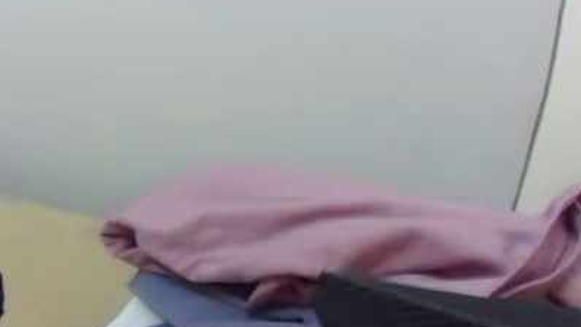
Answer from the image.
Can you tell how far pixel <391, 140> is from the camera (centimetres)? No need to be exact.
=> Approximately 67 cm.
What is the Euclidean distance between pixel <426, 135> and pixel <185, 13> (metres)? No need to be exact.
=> Approximately 0.36 m.
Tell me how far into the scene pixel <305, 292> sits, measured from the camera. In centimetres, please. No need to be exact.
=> Approximately 24 cm.
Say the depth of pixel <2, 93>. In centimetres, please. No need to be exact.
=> Approximately 54 cm.
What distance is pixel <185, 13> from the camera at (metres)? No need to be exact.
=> Approximately 0.56 m.
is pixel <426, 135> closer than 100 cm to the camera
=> Yes.
